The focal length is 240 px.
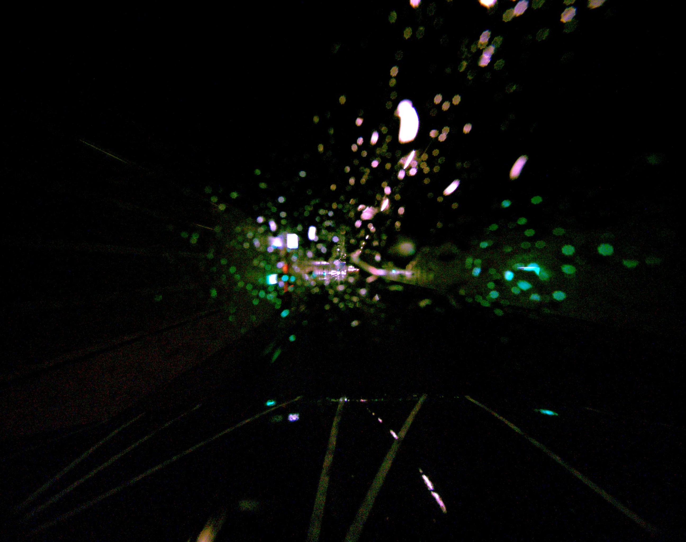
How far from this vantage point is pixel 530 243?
26.7 feet

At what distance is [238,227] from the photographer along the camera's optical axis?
5.73 m

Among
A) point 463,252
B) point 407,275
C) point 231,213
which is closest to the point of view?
point 231,213

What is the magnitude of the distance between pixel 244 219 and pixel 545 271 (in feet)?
29.4

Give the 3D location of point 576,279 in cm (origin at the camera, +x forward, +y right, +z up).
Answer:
(650, 626, -15)

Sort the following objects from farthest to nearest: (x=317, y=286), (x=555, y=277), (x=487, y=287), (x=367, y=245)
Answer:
(x=367, y=245) → (x=317, y=286) → (x=487, y=287) → (x=555, y=277)

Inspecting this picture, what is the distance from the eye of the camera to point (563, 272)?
6913 mm

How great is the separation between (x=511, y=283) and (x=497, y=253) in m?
1.44

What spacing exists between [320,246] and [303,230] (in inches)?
436

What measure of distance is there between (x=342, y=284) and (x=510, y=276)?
19.9m

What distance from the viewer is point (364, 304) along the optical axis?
11644mm

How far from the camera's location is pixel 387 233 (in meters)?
22.2

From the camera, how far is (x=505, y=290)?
9509 millimetres

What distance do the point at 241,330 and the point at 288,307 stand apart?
476cm

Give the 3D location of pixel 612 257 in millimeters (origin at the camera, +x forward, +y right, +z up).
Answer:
(5583, 6212, 369)

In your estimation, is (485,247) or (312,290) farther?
(312,290)

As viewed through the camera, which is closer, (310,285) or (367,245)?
(310,285)

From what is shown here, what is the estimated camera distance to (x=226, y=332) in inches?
198

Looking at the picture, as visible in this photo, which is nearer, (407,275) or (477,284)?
(477,284)

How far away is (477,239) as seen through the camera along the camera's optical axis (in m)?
11.4

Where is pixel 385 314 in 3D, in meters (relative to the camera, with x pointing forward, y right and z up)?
(8.80, 1.50, -1.49)

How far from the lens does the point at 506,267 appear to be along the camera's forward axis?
9.38 meters

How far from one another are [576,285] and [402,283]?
19.2 m
